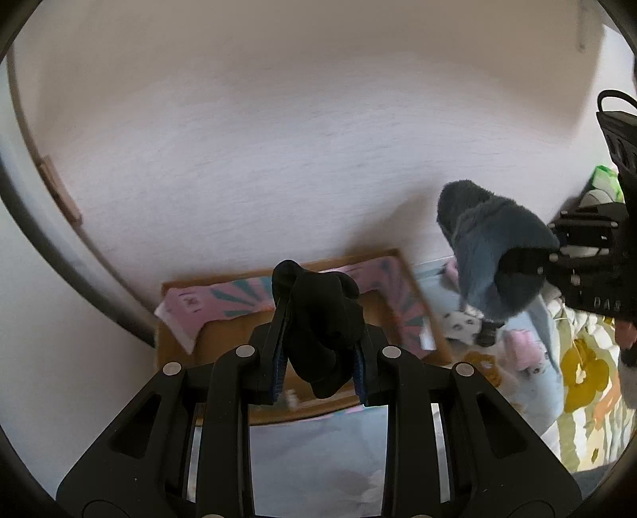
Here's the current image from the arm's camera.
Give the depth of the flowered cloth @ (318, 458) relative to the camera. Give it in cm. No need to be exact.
Roughly 24 cm.
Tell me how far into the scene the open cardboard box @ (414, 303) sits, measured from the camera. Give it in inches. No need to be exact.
Estimated at 11 in.
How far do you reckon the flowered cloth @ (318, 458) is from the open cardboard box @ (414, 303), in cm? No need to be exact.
roughly 24 cm
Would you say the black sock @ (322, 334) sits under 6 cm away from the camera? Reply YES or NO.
NO
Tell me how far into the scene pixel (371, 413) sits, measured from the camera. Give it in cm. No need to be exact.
Maybe 28 cm.
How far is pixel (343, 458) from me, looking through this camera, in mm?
241 mm or so.
